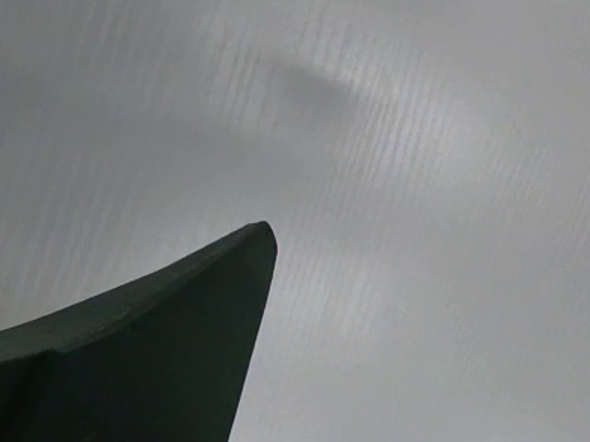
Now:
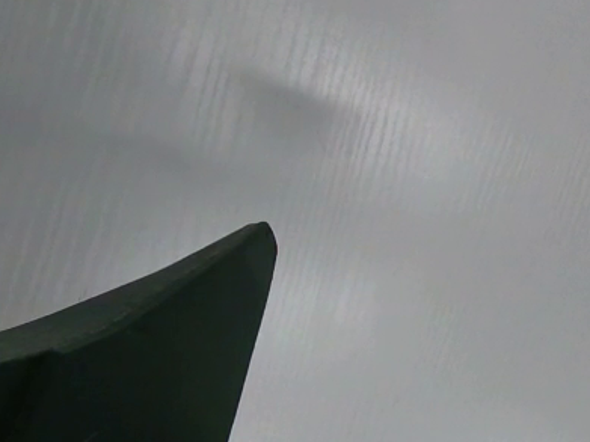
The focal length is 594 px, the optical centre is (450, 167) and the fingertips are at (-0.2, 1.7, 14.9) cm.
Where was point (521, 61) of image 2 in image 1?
[543, 63]
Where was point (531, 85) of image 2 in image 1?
[552, 88]
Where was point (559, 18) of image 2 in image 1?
[582, 26]
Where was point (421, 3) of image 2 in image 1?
[447, 0]
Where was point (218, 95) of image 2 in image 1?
[245, 79]
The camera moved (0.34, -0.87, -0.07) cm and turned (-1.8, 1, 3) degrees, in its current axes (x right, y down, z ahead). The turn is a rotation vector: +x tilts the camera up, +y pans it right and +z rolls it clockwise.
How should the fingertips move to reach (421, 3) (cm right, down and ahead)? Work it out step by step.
Match in image 1: (447, 0)
Lens distortion: small
With the camera's turn undone = (447, 0) rotated by (1.8, -1, -3) degrees = (427, -20)
Disparity in y = -20 - 3 = -23 px
Pixels from centre = -20 - 167 = -187 px
Depth = (focal length * move down - pixels from centre * move ahead) / disparity = (594 * (-0.87) - (-187) * (-0.07)) / (-23) = (-516.78 - 13.09) / (-23) = -529.87 / (-23) = 23.0 cm
Right of the camera = (x - centre x) * depth / focal length = (421 - 450) * 23.0 / 594 = -1.1 cm
Down from the camera = (y - centre y) * depth / focal length = (3 - 167) * 23.0 / 594 = -6.4 cm
From the fingertips = (right, down, depth) - fingertips = (-1.1, -6.4, 23.0) - (-0.2, 1.7, 14.9) = (-0.9, -8.1, 8.1) cm
Between the fingers? no
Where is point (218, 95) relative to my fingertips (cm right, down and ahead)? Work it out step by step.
Match in image 1: (245, 79)
Lens distortion: small
With the camera's turn undone = (245, 79) rotated by (1.8, -1, -3) degrees = (227, 70)
Disparity in y = 70 - 95 = -25 px
Pixels from centre = 70 - 167 = -97 px
Depth = (focal length * move down - pixels from centre * move ahead) / disparity = (594 * (-0.87) - (-97) * (-0.07)) / (-25) = (-516.78 - 6.79) / (-25) = -523.57 / (-25) = 20.9 cm
Right of the camera = (x - centre x) * depth / focal length = (218 - 450) * 20.9 / 594 = -8.2 cm
Down from the camera = (y - centre y) * depth / focal length = (95 - 167) * 20.9 / 594 = -2.5 cm
From the fingertips = (right, down, depth) - fingertips = (-8.2, -2.5, 20.9) - (-0.2, 1.7, 14.9) = (-8.0, -4.2, 6.0) cm
Between the fingers? no
